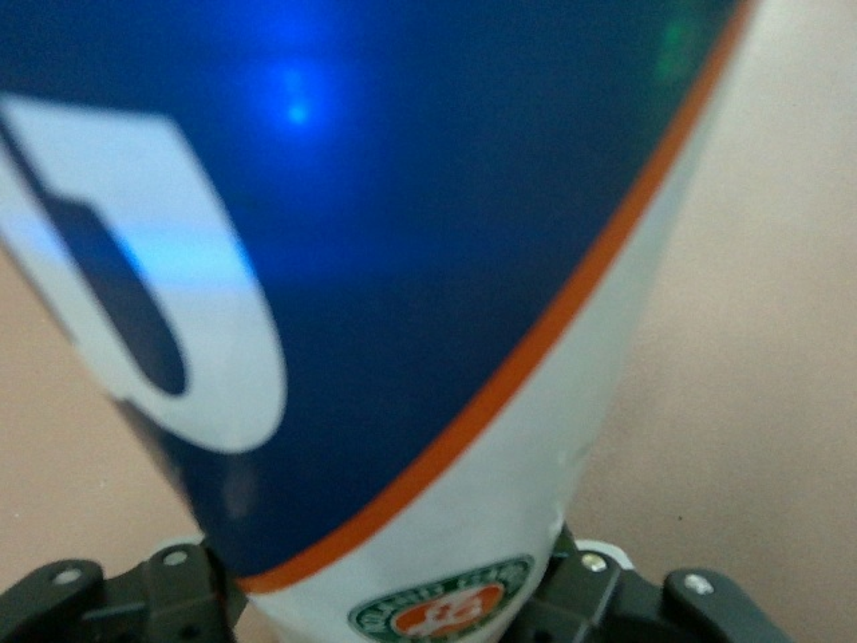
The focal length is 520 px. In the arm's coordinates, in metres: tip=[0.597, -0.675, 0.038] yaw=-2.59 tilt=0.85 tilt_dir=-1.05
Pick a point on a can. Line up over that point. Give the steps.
Can: pixel (403, 267)
Where the gripper would land: (403, 564)
Offset right in the picture ≈ 0.005 m
Offset up in the picture ≈ -0.017 m, after correcting for the viewing angle (in raw pixels, the point is above the landing spot)
Picture right, in the arm's axes = (cos(yaw), sin(yaw)) = (cos(-2.59), sin(-2.59)) = (-0.852, -0.524)
Picture up, in the arm's axes = (-sin(yaw), cos(yaw)) = (0.524, -0.852)
Move = offset right × picture right + offset up × picture up = 0.005 × (-0.852, -0.524) + (-0.017) × (0.524, -0.852) = (-0.013, 0.012) m
Goal = tip + move = (0.597, -0.675) + (-0.013, 0.012) = (0.584, -0.663) m
Length of the move = √((-0.013)² + 0.012²) = 0.018 m
Lined up before moving (within 0.02 m)? 0.018 < 0.02, so yes
